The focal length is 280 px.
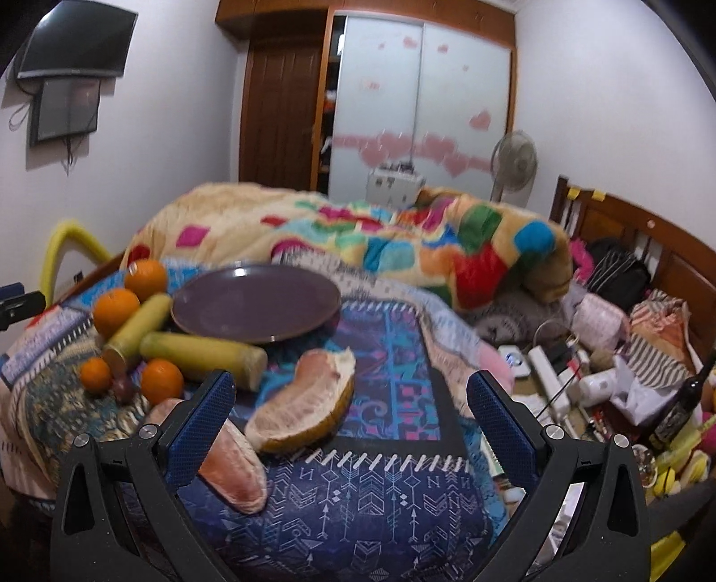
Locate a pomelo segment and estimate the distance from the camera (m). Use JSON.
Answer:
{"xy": [309, 402], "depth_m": 0.176}

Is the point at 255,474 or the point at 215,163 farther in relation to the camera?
the point at 215,163

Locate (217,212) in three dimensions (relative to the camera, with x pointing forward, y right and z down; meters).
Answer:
(0.739, -0.397, -0.254)

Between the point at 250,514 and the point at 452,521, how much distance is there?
119 millimetres

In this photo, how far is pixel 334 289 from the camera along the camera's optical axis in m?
0.326

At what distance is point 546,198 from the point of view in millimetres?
1375

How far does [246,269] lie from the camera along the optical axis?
14.71 inches

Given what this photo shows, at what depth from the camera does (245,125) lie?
2320 mm

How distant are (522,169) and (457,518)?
1922 millimetres

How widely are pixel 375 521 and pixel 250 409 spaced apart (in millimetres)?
119

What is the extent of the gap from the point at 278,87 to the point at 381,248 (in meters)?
2.582

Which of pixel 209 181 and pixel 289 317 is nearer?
pixel 289 317

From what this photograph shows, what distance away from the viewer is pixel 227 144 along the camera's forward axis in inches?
92.39

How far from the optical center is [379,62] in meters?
1.551

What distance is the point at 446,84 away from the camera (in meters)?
1.582

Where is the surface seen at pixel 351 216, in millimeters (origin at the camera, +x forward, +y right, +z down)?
(1025, 4, -306)

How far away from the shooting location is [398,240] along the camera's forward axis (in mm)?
685

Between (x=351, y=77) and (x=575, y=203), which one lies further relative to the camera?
(x=351, y=77)
